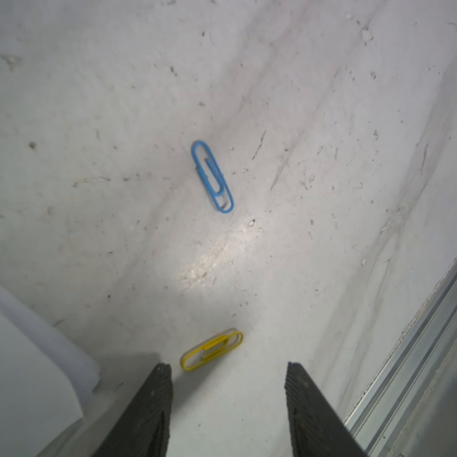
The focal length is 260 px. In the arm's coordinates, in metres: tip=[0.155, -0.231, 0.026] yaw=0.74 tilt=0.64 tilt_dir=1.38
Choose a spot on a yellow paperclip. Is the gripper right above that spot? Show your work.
Yellow paperclip: at (220, 343)
Spot straight below the gripper: (207, 357)
Error right in the picture ≈ 0.006 m
Error up in the picture ≈ 0.004 m
Picture right, in the arm's axes = (cos(yaw), sin(yaw)) = (cos(0.74), sin(0.74)) = (0.738, 0.674)
Picture up, in the arm's axes = (-sin(yaw), cos(yaw)) = (-0.674, 0.738)
Move = error right * picture right + error up * picture up = 0.006 * (0.738, 0.674) + 0.004 * (-0.674, 0.738) = (0.002, 0.007) m
New position = tip + move = (0.155, -0.231) + (0.002, 0.007) = (0.157, -0.224) m
Length of the move = sqrt(0.002^2 + 0.007^2) = 0.007 m
Lined up (within 0.02 m)? 0.007 < 0.02, so yes
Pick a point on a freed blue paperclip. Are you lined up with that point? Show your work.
Freed blue paperclip: at (210, 159)
Spot straight below the gripper: (207, 357)
Error right in the picture ≈ 0.002 m
Error up in the picture ≈ 0.074 m
Picture right, in the arm's axes = (cos(yaw), sin(yaw)) = (cos(0.74), sin(0.74)) = (0.738, 0.674)
Picture up, in the arm's axes = (-sin(yaw), cos(yaw)) = (-0.674, 0.738)
Move = error right * picture right + error up * picture up = 0.002 * (0.738, 0.674) + 0.074 * (-0.674, 0.738) = (-0.048, 0.056) m
New position = tip + move = (0.155, -0.231) + (-0.048, 0.056) = (0.107, -0.175) m
Length of the move = sqrt((-0.048)^2 + 0.056^2) = 0.074 m
Lined up (within 0.02 m)? 0.074 >= 0.02, so no
